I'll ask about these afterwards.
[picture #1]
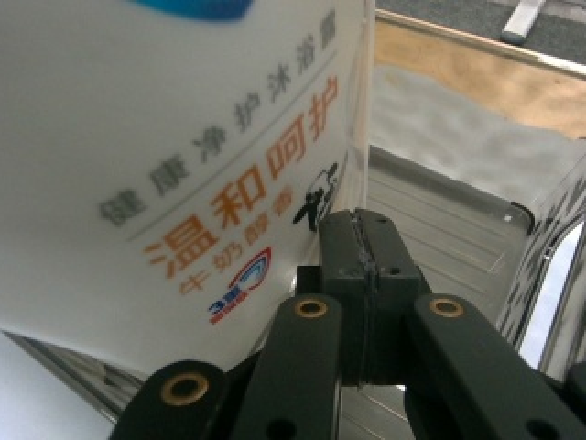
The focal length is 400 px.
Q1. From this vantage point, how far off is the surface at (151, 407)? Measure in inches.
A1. about 2.1 inches

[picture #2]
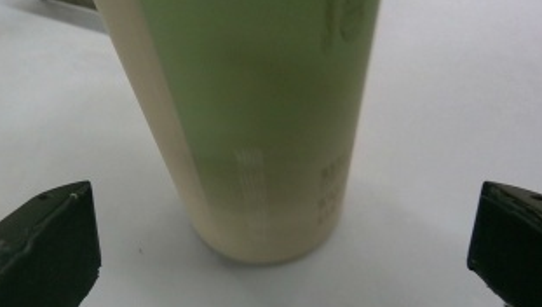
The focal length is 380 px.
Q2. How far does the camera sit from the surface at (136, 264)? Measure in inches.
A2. about 6.8 inches

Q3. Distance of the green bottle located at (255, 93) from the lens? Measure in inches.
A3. about 3.8 inches

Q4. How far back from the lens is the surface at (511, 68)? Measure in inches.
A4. about 9.6 inches

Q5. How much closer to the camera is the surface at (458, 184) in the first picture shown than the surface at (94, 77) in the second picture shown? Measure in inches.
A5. 2.9 inches

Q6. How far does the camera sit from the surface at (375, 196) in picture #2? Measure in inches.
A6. about 7.5 inches

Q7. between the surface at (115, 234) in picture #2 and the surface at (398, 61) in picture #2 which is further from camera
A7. the surface at (398, 61) in picture #2

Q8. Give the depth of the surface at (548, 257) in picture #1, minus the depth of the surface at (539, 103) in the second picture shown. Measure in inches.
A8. -3.4 inches

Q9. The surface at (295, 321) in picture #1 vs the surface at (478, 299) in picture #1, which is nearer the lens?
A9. the surface at (295, 321) in picture #1

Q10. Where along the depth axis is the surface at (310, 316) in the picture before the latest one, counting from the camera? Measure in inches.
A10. about 2.7 inches

